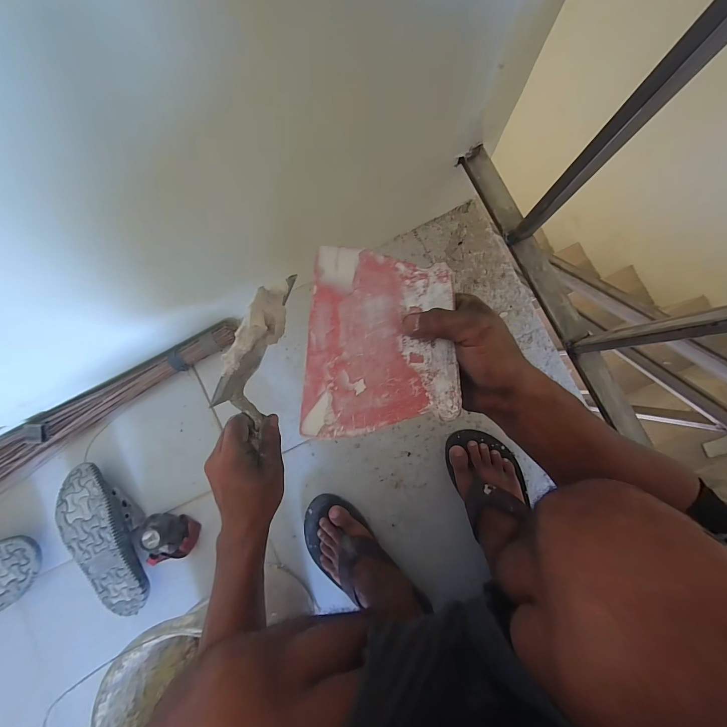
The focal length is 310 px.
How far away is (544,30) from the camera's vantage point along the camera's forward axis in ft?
0.993

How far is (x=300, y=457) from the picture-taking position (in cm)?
58.0

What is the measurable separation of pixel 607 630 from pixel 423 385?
0.160m

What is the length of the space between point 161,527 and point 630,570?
2.166 ft

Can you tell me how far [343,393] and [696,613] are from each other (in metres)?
0.206

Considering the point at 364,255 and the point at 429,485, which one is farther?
the point at 429,485

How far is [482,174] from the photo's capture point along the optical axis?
0.431 meters

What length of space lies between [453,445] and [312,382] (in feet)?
1.249

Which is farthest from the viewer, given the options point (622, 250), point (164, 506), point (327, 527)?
point (622, 250)

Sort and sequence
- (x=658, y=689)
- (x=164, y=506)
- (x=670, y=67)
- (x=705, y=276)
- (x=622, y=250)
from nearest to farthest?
(x=658, y=689), (x=670, y=67), (x=164, y=506), (x=705, y=276), (x=622, y=250)

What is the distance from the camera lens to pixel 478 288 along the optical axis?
0.569m

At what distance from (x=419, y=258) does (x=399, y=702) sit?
0.578 m

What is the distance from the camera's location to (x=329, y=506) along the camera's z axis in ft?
1.814

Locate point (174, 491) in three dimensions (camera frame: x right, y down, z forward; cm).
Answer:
(-37.2, 25.2, 61.1)

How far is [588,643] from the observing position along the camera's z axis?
134 mm

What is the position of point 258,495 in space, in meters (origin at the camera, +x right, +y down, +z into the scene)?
(-0.107, 0.135, 0.317)

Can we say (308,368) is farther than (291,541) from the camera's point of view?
No

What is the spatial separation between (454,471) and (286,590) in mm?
349

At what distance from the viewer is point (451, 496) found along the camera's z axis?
551mm

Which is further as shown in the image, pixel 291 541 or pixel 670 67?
pixel 291 541

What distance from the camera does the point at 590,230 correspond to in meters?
1.524

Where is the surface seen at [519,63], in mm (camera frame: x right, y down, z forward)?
(164, -315, 327)

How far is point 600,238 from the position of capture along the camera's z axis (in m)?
1.497
